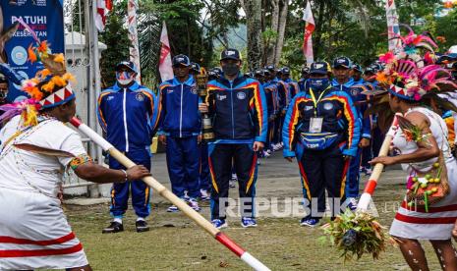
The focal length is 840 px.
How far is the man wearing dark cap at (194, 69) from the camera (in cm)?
1389.8
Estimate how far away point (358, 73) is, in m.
14.80
